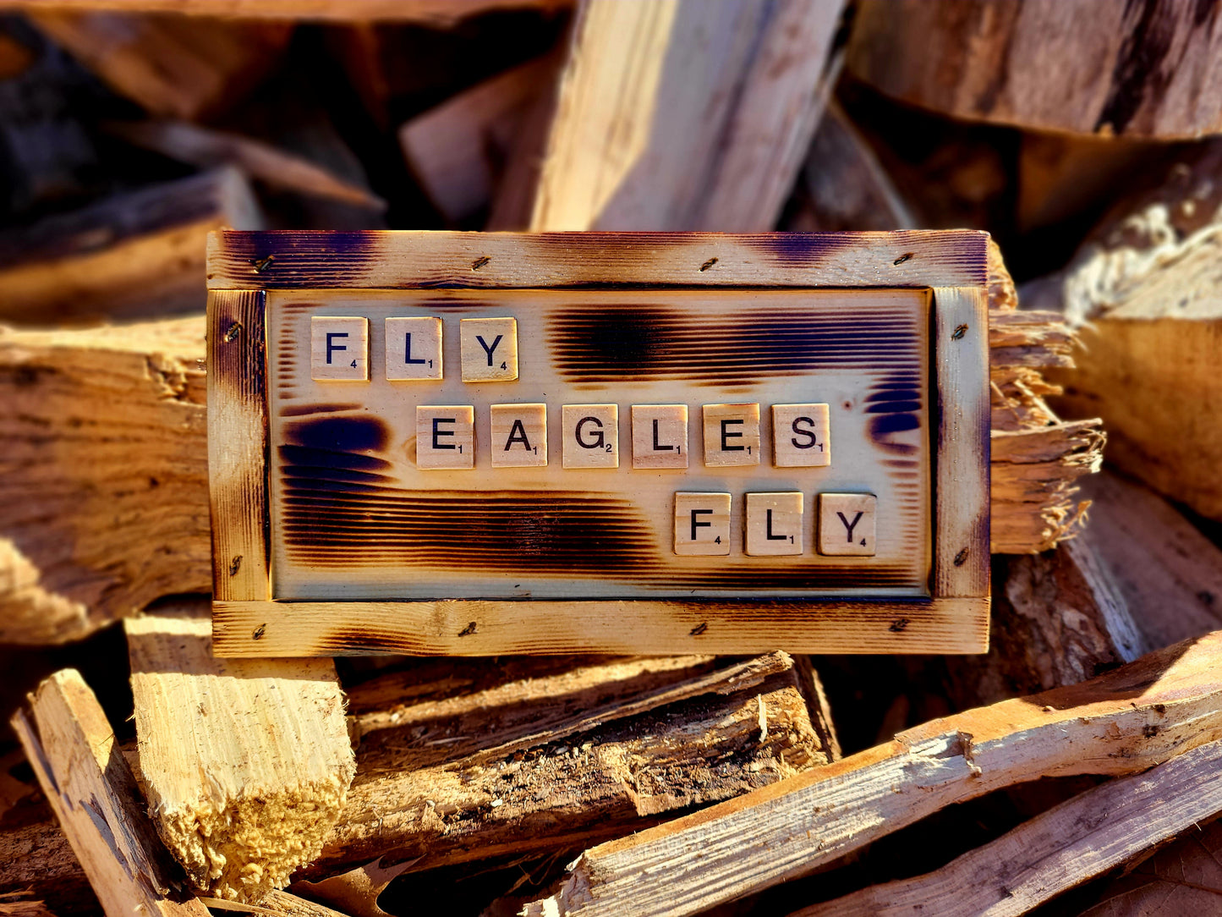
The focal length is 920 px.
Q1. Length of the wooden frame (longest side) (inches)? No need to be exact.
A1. 10 inches or so.

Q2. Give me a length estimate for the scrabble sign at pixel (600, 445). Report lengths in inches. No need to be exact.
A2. around 10 inches

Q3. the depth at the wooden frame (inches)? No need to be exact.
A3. It's about 12 inches away.

